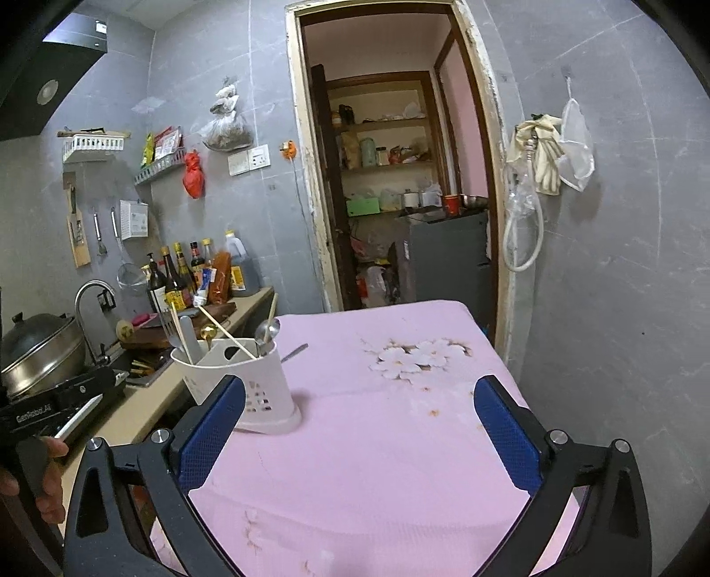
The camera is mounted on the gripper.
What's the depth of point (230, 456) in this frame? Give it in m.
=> 0.305
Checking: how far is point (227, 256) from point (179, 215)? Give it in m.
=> 0.359
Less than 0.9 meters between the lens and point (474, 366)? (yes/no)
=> yes
